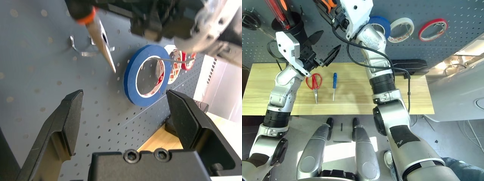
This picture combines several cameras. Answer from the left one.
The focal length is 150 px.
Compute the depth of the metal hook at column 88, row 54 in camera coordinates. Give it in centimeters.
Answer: 20.2 cm, roughly.
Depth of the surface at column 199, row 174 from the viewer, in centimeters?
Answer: Looks like 5.3 cm.
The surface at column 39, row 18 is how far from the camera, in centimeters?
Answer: It's 14.6 cm away.
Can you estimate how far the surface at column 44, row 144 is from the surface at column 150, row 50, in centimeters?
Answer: My estimate is 24.7 cm.
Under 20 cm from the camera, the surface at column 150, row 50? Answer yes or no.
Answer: No
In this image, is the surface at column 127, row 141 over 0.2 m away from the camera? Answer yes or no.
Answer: Yes
